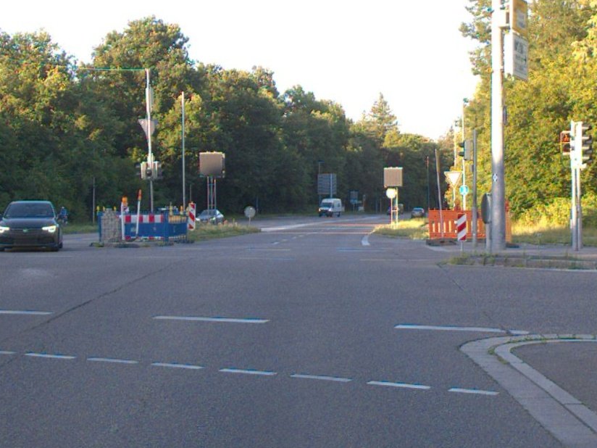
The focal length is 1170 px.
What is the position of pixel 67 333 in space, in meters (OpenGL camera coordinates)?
(-2.51, -1.14, -12.82)

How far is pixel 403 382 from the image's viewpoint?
9359 mm

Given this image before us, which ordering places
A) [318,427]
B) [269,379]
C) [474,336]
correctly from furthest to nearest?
[474,336] > [269,379] > [318,427]

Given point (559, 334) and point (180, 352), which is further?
point (559, 334)

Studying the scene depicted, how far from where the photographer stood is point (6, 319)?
14454mm

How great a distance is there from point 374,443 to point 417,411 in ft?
3.64

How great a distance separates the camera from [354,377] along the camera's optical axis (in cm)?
967

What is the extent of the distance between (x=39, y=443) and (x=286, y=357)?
12.9ft

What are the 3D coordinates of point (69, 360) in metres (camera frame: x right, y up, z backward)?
(-2.11, -1.20, -10.84)

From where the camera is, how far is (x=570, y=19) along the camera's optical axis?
76.3 m

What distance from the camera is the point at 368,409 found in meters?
8.33

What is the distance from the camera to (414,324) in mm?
13256

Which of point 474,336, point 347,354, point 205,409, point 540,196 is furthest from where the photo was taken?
point 540,196

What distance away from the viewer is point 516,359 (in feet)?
34.9

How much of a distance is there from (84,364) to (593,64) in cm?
5563

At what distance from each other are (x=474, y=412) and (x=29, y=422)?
3.05 m

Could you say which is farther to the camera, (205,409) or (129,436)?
(205,409)

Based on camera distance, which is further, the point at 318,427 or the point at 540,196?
the point at 540,196

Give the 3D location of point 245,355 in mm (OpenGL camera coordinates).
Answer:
(-490, -1161, -10898)

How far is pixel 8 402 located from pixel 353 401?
8.24 ft

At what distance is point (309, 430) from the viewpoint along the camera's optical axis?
300 inches

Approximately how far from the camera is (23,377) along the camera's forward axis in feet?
32.1

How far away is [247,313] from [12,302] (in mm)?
3940
